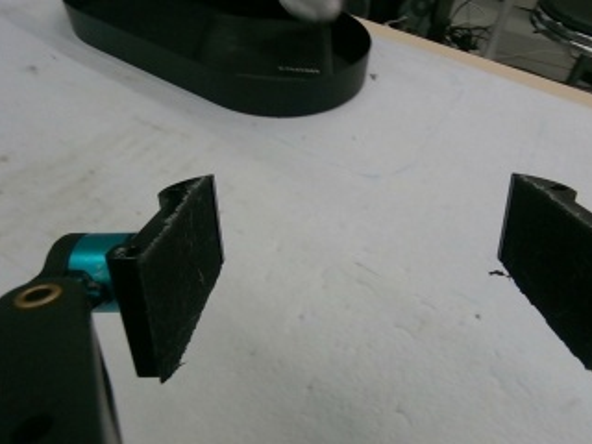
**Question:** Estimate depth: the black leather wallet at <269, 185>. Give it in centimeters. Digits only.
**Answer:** can't see any black leather wallet

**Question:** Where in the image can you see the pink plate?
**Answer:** pink plate not found

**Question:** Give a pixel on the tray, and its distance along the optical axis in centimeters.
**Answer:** <243, 87>, 28.7 centimeters

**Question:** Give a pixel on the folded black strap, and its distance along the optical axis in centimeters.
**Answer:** folded black strap not found

